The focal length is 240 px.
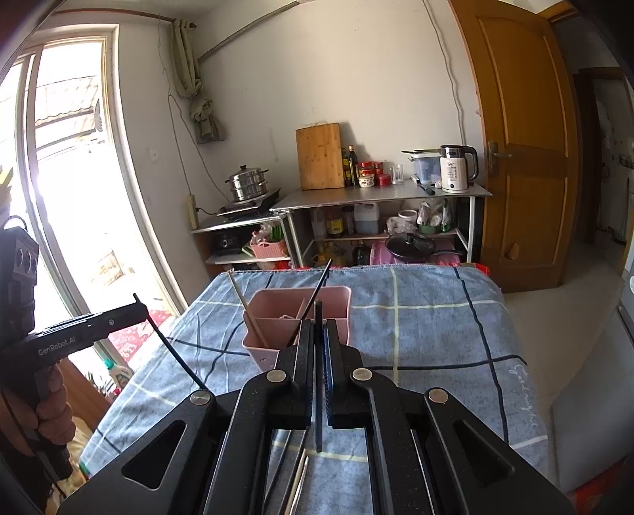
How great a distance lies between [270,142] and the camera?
1.591 metres

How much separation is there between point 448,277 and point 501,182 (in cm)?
98.6

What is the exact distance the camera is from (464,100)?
1086 mm

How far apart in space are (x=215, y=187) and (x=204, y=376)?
166.3 cm

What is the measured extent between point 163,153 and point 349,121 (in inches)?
48.79

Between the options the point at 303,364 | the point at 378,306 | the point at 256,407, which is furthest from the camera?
the point at 378,306

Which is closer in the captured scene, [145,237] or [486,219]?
[486,219]

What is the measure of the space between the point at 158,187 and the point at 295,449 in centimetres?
156.9

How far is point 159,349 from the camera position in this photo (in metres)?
0.482

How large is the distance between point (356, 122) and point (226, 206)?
40.02 inches

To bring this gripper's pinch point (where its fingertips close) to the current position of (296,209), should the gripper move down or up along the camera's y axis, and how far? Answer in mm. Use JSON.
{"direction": "up", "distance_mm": 348}

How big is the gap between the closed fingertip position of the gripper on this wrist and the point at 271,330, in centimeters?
23.1

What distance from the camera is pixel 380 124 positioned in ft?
4.430

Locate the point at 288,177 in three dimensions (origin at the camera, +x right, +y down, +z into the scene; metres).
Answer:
(-0.200, -0.647, 1.694)

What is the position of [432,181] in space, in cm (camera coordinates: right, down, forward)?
(67.6, -49.0, 124.2)

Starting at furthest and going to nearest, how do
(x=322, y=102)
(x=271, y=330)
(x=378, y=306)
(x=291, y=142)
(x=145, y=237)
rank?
(x=291, y=142) → (x=322, y=102) → (x=145, y=237) → (x=378, y=306) → (x=271, y=330)

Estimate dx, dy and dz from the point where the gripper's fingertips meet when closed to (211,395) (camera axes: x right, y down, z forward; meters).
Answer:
(-0.036, 0.007, -0.062)

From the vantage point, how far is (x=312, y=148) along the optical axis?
4.925 feet

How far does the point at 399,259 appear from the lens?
131.3 cm

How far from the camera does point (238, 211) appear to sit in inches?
55.19

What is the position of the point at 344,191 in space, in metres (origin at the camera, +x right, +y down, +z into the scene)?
(0.173, -0.454, 1.437)

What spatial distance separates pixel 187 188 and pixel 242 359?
4.827ft

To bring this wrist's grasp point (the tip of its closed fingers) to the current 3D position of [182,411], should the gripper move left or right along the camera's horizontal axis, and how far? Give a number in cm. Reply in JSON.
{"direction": "left", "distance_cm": 4.2}

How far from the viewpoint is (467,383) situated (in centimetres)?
28.1

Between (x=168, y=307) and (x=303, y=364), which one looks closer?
(x=303, y=364)

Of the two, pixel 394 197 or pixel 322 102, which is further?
pixel 322 102

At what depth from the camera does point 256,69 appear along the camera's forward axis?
1.306 meters
